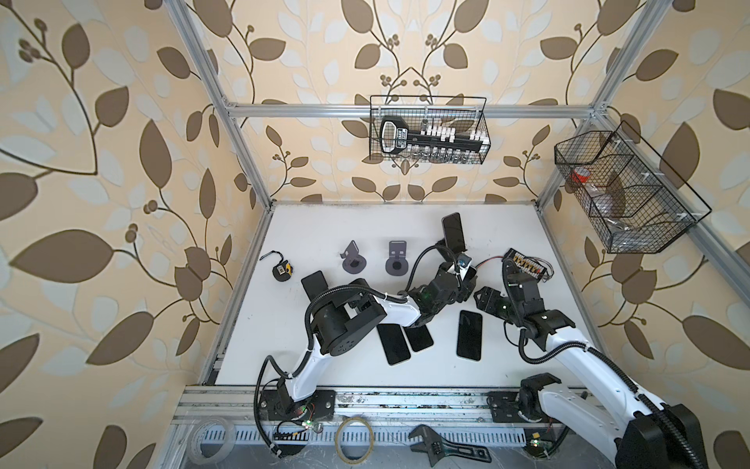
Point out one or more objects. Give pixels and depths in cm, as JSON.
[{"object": "dark phone on left stand", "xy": [391, 335], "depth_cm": 86.7}, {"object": "silver-edged black phone", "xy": [420, 338], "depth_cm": 85.5}, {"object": "yellow black tape measure", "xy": [285, 269], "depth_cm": 98.8}, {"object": "black circuit board with wires", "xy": [538, 266], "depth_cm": 101.2}, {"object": "black square phone stand", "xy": [315, 283], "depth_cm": 88.1}]
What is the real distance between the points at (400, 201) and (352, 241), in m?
0.39
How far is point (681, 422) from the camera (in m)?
0.40
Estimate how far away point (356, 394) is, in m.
0.78
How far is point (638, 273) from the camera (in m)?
0.79
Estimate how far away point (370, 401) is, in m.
0.76
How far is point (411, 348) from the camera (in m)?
0.84
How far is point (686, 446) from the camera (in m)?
0.38
